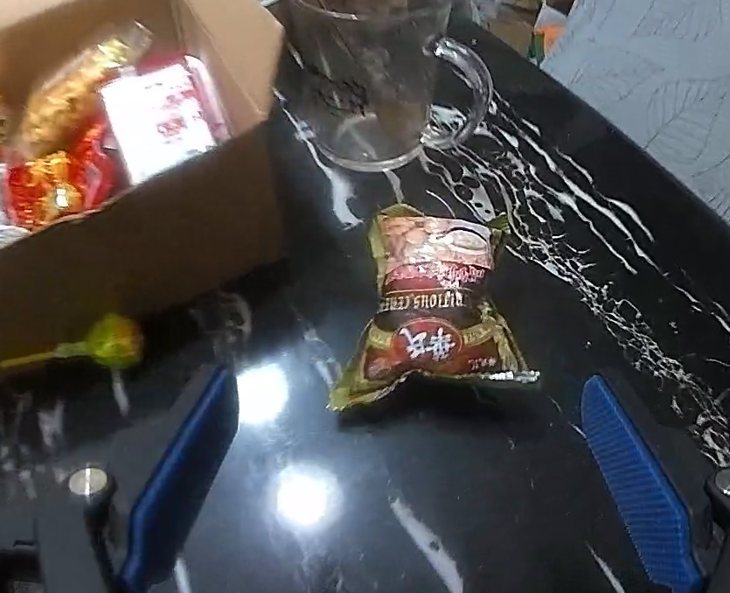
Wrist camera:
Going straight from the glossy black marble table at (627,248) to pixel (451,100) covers 0.17 m.
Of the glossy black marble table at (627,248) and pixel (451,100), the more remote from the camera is pixel (451,100).
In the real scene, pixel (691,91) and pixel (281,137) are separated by 0.50 m, point to point.
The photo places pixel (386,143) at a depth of 0.30 m.
